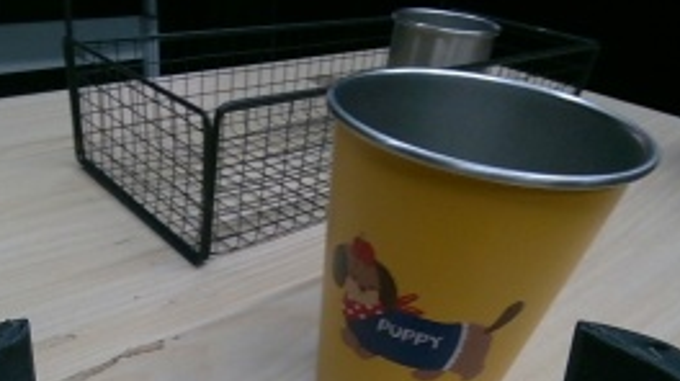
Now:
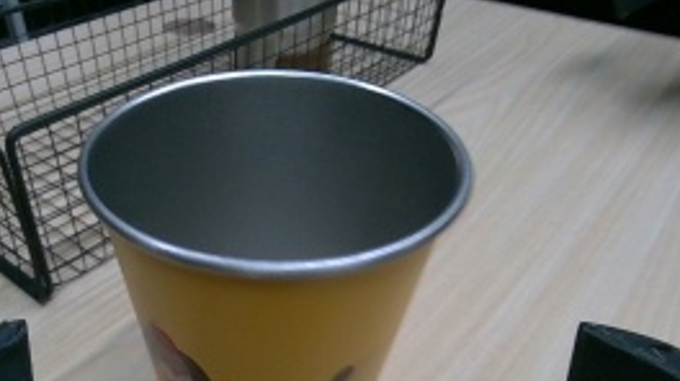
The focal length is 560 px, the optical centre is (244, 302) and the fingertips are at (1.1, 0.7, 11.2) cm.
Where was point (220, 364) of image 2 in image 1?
[412, 274]
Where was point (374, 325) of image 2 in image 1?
[550, 264]
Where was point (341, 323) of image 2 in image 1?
[524, 250]
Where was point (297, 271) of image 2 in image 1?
[501, 175]
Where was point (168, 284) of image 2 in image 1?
[386, 188]
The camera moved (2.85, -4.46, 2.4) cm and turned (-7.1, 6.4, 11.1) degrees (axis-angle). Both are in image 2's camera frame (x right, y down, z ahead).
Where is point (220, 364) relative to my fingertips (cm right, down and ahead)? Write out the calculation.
Match in image 1: (412, 274)
Lens distortion: small
With the camera's turn undone = (412, 274) rotated by (7.1, -6.4, -11.1) degrees = (333, 180)
Disparity in y = 180 - 364 = -184 px
Pixels from centre = 180 - 302 = -122 px
Depth = (focal length * move down - pixels from centre * move ahead) / disparity = (560 * (-4.46) - (-122) * 2.4) / (-184) = (-2497.6 - (-292.8)) / (-184) = -2204.8 / (-184) = 12.0 cm
Right of the camera = (x - centre x) * depth / focal length = (220 - 244) * 12.0 / 560 = -0.5 cm
Down from the camera = (y - centre y) * depth / focal length = (364 - 302) * 12.0 / 560 = 1.3 cm
From the fingertips = (right, down, depth) - fingertips = (-0.5, 1.3, 12.0) - (1.1, 0.7, 11.2) = (-1.6, 0.6, 0.8) cm
Between the fingers? yes
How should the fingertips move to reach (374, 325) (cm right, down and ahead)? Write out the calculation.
Match in image 1: (550, 264)
Lens distortion: small
With the camera's turn undone = (550, 264) rotated by (7.1, -6.4, -11.1) degrees = (460, 146)
Disparity in y = 146 - 325 = -179 px
Pixels from centre = 146 - 302 = -156 px
Depth = (focal length * move down - pixels from centre * move ahead) / disparity = (560 * (-4.46) - (-156) * 2.4) / (-179) = (-2497.6 - (-374.4)) / (-179) = -2123.2 / (-179) = 11.9 cm
Right of the camera = (x - centre x) * depth / focal length = (374 - 244) * 11.9 / 560 = 2.8 cm
Down from the camera = (y - centre y) * depth / focal length = (325 - 302) * 11.9 / 560 = 0.5 cm
From the fingertips = (right, down, depth) - fingertips = (2.8, 0.5, 11.9) - (1.1, 0.7, 11.2) = (1.7, -0.2, 0.7) cm
Between the fingers? maybe
